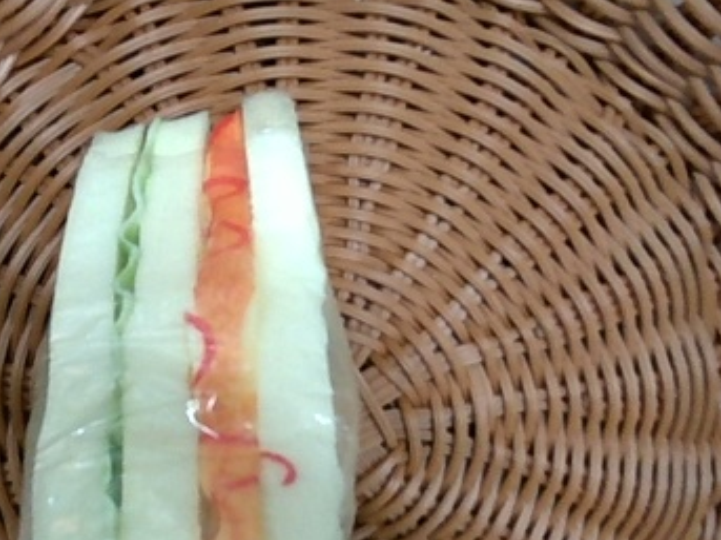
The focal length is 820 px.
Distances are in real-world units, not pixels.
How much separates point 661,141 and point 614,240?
0.084 ft

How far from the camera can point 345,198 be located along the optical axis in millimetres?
206

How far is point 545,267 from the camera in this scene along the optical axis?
8.37 inches

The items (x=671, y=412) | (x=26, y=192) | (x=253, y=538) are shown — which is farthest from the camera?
(x=671, y=412)

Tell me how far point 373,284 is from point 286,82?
5.4cm

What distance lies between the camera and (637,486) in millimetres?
217

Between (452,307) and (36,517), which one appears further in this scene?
(452,307)

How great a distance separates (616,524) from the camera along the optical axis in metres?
0.217

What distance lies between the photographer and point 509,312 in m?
0.212

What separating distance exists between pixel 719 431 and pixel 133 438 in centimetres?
15.5

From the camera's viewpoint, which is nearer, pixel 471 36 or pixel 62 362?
pixel 62 362

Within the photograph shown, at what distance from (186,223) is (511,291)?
9.1 cm

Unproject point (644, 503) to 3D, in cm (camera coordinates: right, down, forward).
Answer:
(7.2, 6.0, 21.7)

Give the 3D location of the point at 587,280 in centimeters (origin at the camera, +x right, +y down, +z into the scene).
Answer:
(5.6, 0.3, 21.4)

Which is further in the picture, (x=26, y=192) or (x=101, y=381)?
(x=26, y=192)

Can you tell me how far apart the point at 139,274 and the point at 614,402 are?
0.128 meters

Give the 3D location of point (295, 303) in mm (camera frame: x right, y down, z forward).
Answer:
(-12, 6, 147)

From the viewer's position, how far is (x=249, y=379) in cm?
13.6

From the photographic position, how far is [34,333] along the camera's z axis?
194 mm

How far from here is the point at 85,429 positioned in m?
0.130

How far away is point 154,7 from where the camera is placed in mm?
195

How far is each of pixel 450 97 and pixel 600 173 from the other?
0.136 feet

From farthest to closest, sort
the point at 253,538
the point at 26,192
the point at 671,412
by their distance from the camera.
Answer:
the point at 671,412, the point at 26,192, the point at 253,538
